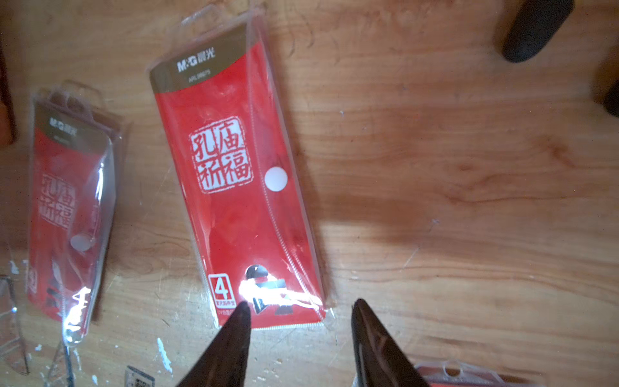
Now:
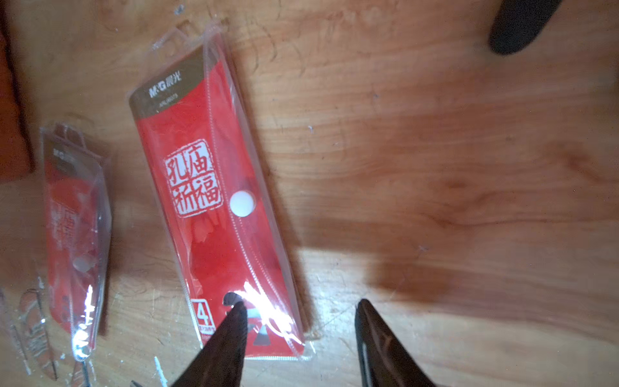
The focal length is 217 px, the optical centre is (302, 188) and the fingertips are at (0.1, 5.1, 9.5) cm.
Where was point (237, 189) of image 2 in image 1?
[269, 166]
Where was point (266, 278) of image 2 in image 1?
[292, 252]
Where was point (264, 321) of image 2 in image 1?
[286, 292]
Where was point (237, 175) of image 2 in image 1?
[270, 153]
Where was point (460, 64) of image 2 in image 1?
[477, 68]
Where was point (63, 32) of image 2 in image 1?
out of view
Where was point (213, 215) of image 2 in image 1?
[241, 191]
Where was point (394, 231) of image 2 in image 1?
[412, 207]
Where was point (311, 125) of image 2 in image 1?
[343, 111]
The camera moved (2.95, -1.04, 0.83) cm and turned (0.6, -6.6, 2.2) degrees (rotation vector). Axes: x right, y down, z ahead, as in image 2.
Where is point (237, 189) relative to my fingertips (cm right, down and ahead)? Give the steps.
Same point in image 1: (269, 166)
Lens distortion: small
Without the rotation = (269, 166) rotated by (-0.6, 6.6, -2.2) degrees = (293, 169)
Shift in x = 293 − 237 = 56 px
Pixels from centre = 293 − 302 = -9 px
Depth = (focal length × move right − pixels from centre × move ahead) ÷ shift = (217 × 2.95 − (-9) × 0.83) ÷ 56 = (640.15 − (-7.47)) ÷ 56 = 647.62 ÷ 56 = 11.6 cm
Right of the camera = (x − centre x) × depth ÷ focal length = (237 − 302) × 11.6 ÷ 217 = -3.5 cm
Down from the camera = (y − centre y) × depth ÷ focal length = (189 − 188) × 11.6 ÷ 217 = 0.1 cm
Offset = (right, down, depth) − fingertips = (-3.5, 0.1, 11.6) − (0.1, 5.1, 9.5) = (-3.6, -5.0, 2.1) cm
Would closing now pinch that exact spot? no
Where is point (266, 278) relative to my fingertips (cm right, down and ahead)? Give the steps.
Same point in image 1: (292, 252)
Lens distortion: small
Without the rotation = (292, 252) rotated by (-0.6, 6.6, -2.2) degrees = (320, 254)
Shift in x = 320 − 266 = 54 px
Pixels from centre = 320 − 302 = 18 px
Depth = (focal length × move right − pixels from centre × move ahead) ÷ shift = (217 × 2.95 − 18 × 0.83) ÷ 54 = (640.15 − 14.94) ÷ 54 = 625.21 ÷ 54 = 11.6 cm
Right of the camera ≈ -1.9 cm
Down from the camera ≈ 4.5 cm
Offset = (right, down, depth) − fingertips = (-1.9, 4.5, 11.6) − (0.1, 5.1, 9.5) = (-2.0, -0.6, 2.1) cm
Would closing now pinch that exact spot? no
